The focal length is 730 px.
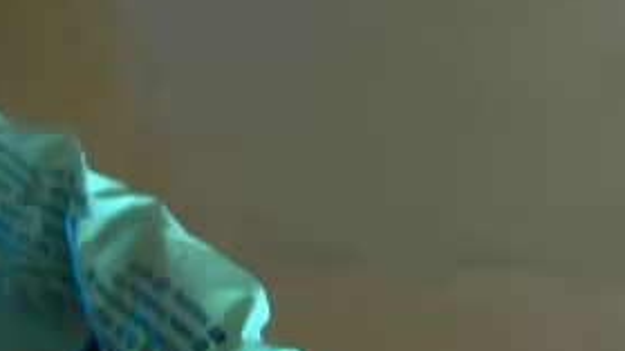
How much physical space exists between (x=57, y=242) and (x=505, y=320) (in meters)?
0.212

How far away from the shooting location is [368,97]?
0.826 feet

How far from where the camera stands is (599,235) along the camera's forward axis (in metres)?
0.262

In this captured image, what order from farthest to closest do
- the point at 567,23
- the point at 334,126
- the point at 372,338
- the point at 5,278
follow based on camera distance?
the point at 372,338
the point at 334,126
the point at 567,23
the point at 5,278

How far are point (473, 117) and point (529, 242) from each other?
0.158ft

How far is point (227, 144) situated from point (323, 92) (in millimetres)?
40

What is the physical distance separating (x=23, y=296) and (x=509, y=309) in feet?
0.689

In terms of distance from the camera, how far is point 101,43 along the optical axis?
253 mm

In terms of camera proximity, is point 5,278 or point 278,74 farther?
point 278,74

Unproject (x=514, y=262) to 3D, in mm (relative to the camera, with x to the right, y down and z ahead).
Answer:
(66, 29, 269)

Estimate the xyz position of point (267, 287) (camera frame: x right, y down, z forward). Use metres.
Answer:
(-0.018, 0.042, 0.285)

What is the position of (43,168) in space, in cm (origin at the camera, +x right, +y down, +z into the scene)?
(-3.7, -0.1, 9.7)

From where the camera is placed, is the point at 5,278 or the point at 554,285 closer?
the point at 5,278

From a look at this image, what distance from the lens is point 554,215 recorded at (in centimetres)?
26.1

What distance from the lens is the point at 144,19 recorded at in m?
0.248

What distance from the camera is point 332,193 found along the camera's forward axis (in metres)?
0.267

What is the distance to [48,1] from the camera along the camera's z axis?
0.816 feet

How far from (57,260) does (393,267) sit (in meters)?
0.191

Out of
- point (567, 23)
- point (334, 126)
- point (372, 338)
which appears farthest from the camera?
point (372, 338)

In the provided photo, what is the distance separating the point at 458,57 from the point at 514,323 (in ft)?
0.323

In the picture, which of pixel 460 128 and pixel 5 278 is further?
pixel 460 128

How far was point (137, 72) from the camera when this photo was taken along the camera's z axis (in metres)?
0.256

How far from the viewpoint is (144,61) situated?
0.254 metres
